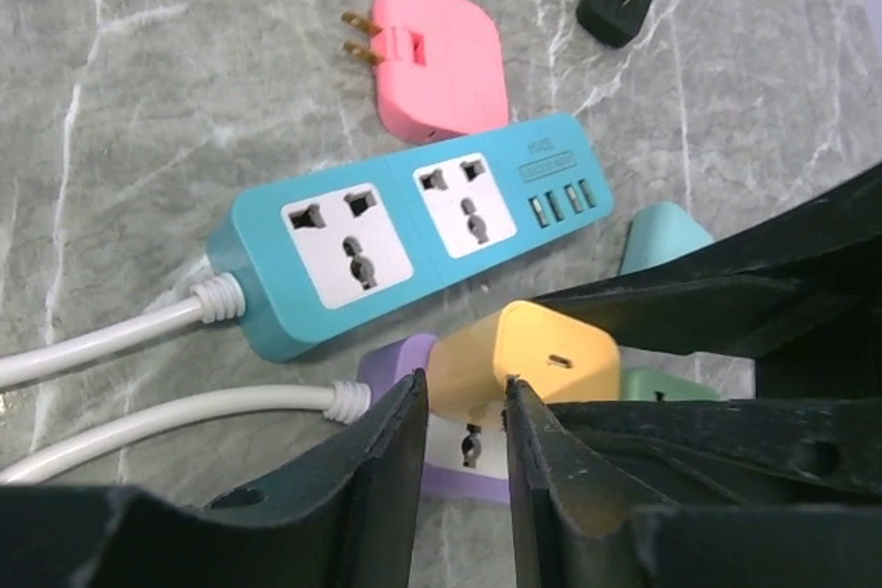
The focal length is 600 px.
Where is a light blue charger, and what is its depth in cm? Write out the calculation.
Location: (329, 249)
Edge pixels: (379, 157), (439, 289)
Apparent size = √((439 - 379)² + (289 - 157)²) = 145 px
Physical size ≈ 4.7 cm
Depth = focal length × physical size / apparent size = 600 × 4.7 / 145 = 19.4 cm
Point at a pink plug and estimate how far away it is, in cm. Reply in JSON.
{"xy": [435, 54], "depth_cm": 24.1}
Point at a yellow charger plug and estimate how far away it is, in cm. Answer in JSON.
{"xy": [569, 360], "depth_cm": 16.7}
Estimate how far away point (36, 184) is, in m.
0.166
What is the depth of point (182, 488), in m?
0.171
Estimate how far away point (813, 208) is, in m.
0.139
